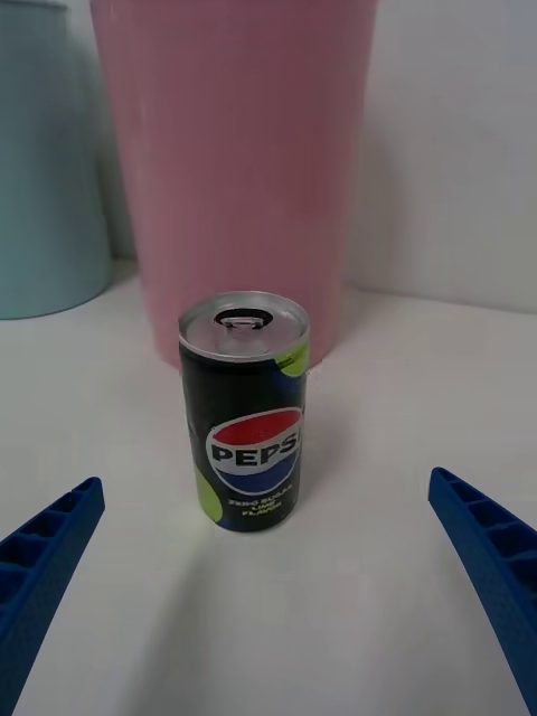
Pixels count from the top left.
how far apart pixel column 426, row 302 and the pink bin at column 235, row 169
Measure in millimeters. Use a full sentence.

A string stretched from pixel column 426, row 302 to the pink bin at column 235, row 169 would measure 253 mm.

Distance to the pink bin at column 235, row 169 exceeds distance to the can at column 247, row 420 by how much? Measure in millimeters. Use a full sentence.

The depth of the pink bin at column 235, row 169 exceeds that of the can at column 247, row 420 by 63 mm.

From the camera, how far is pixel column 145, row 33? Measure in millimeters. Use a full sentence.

The z-distance from the camera to pixel column 145, row 33 is 200 mm.

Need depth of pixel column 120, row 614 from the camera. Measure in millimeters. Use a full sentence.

Pixel column 120, row 614 is at a depth of 178 mm.

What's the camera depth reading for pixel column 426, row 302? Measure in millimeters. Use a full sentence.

As far as I can tell, pixel column 426, row 302 is 415 mm from the camera.

